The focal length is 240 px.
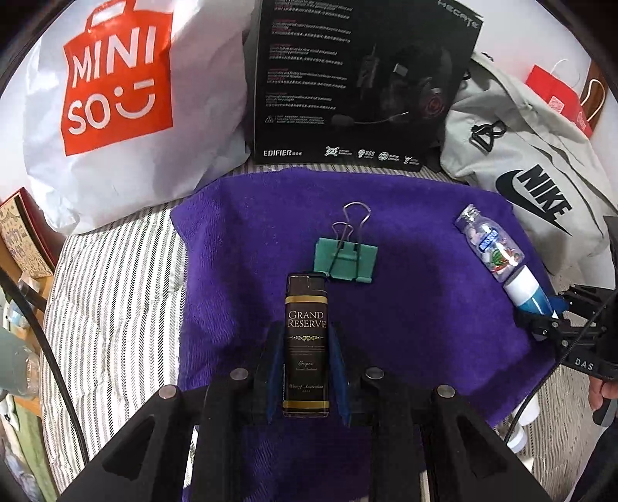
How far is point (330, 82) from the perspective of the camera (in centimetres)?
16.1

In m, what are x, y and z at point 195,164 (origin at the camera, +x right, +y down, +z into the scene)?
(-0.090, -0.085, 0.166)

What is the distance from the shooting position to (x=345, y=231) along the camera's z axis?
0.616 ft

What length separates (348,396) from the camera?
68 mm

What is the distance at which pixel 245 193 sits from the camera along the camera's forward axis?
16.4 cm

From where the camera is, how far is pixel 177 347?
133mm

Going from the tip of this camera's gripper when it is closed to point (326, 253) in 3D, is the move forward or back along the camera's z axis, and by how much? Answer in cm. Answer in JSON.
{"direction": "forward", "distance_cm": 2.7}

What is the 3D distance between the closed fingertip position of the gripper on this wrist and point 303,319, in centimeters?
1.3

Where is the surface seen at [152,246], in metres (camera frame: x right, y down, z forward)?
(-0.128, -0.019, 0.169)

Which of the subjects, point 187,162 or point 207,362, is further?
point 187,162

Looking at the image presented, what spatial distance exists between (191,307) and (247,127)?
0.18 metres

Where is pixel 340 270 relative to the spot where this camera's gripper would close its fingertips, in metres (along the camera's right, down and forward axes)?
(0.024, -0.033, 0.031)

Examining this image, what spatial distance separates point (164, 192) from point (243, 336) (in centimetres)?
13.8

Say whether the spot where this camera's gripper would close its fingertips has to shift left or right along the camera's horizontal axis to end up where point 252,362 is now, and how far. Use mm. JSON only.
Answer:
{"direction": "left", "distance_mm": 21}

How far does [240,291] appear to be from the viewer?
0.440 ft

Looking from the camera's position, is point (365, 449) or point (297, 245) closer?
point (365, 449)

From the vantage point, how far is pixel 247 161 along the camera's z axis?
0.751 feet

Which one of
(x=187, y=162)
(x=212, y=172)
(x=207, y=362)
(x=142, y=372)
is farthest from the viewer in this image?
(x=212, y=172)

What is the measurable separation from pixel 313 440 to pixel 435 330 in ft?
0.37

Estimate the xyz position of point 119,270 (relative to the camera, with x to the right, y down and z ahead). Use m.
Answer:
(-0.154, 0.002, 0.153)

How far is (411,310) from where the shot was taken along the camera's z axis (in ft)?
0.53

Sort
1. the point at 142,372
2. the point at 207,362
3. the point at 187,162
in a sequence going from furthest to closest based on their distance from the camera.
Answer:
the point at 187,162
the point at 142,372
the point at 207,362

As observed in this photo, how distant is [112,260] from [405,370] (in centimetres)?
24.6

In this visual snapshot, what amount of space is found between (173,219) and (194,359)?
106mm

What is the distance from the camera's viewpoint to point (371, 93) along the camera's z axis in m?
0.17

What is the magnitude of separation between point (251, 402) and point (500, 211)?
0.32m

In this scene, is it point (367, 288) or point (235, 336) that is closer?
point (235, 336)
